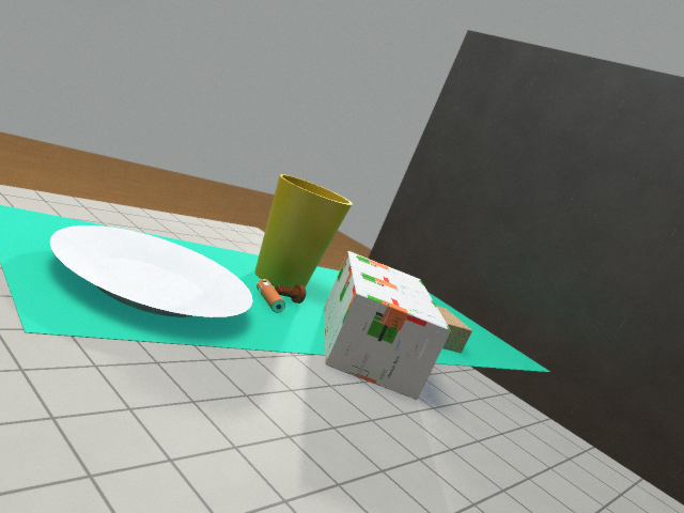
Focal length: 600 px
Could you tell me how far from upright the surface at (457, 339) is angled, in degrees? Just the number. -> 0
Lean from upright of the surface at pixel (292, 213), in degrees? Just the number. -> 7
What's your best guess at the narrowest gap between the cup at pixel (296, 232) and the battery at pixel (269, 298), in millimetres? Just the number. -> 30
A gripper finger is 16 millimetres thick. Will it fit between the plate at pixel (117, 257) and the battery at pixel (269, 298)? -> yes
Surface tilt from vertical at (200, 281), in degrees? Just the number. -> 67
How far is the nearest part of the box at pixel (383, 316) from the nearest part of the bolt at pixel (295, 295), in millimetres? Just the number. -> 25
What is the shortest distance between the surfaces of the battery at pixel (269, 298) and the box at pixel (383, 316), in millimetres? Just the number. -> 43
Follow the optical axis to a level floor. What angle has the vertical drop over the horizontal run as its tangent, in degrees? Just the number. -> 12
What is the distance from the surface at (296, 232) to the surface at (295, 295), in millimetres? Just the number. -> 66
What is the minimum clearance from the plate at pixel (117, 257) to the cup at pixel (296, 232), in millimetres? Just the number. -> 79
